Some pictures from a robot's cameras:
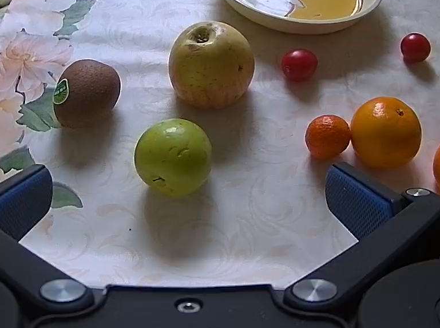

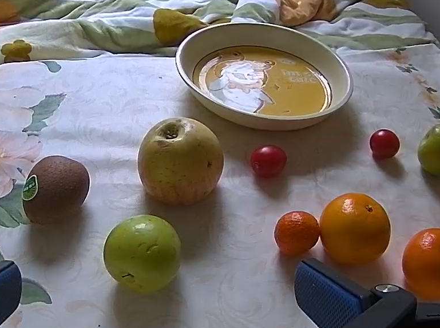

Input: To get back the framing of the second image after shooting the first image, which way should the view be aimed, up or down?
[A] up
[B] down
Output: A
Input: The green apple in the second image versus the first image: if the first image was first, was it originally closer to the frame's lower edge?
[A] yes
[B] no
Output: B
